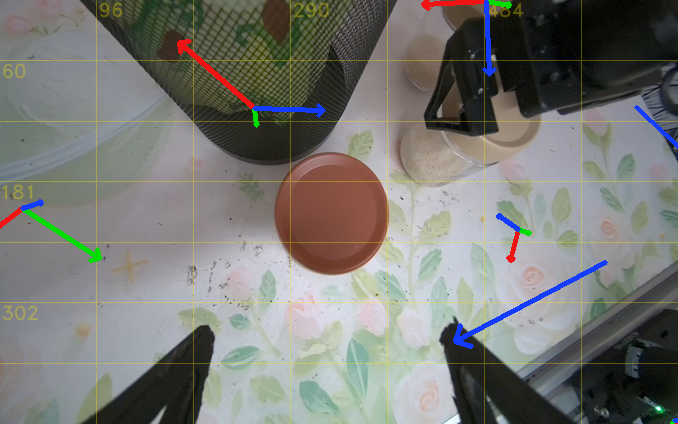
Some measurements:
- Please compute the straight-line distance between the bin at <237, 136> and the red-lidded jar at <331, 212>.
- Around 4.9 in.
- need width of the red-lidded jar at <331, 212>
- Around 3.1 in.
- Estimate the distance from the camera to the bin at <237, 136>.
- Around 8.8 in.
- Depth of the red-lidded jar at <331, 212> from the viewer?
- Around 6.5 in.
